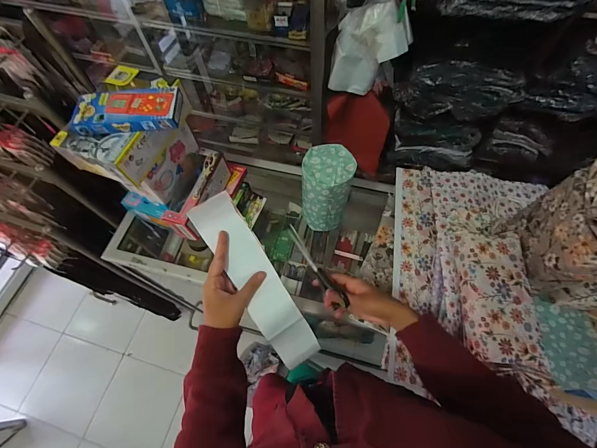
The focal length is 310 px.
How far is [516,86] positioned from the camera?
1.03 m

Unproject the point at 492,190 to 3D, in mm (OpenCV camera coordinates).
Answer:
(495, -85, 782)

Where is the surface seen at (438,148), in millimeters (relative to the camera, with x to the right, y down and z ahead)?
(624, -335, 1367)

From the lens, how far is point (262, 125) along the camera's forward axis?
173.7 centimetres

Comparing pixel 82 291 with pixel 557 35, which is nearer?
pixel 557 35

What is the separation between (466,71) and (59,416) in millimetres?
2451

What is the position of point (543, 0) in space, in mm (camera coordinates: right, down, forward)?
(634, -577, 793)

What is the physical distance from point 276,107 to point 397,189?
1.00m

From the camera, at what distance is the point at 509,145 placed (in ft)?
4.46

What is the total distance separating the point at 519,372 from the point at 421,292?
211mm

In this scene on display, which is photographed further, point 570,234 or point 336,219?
point 336,219

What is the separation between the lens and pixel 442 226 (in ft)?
2.33

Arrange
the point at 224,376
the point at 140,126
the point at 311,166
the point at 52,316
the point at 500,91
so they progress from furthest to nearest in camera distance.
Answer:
the point at 52,316 → the point at 500,91 → the point at 311,166 → the point at 140,126 → the point at 224,376

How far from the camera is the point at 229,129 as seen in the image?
193.9cm

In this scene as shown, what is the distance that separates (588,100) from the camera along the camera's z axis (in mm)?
1008

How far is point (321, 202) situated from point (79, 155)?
0.45 metres

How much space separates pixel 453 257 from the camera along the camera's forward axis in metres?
0.67

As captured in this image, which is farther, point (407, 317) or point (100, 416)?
point (100, 416)

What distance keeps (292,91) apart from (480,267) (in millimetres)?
1118

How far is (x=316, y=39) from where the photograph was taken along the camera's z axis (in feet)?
3.35

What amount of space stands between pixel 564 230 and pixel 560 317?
0.736 ft

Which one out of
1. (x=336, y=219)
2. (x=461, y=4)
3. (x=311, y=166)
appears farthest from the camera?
(x=461, y=4)

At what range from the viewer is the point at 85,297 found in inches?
71.06
